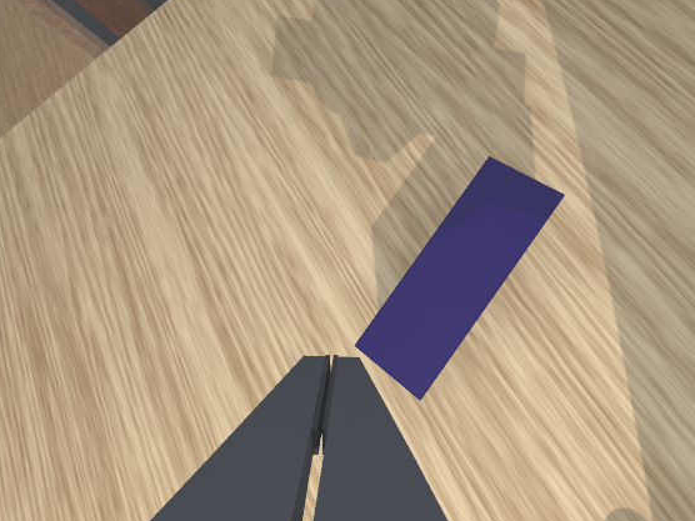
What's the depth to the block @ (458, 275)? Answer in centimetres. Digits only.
14.6
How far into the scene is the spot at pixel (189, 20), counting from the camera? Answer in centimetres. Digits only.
30.4
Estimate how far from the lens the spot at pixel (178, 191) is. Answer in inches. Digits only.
10.7
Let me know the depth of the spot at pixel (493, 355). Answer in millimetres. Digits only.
185
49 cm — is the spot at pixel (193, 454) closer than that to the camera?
yes
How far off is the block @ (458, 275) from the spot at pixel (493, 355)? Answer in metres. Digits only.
0.066
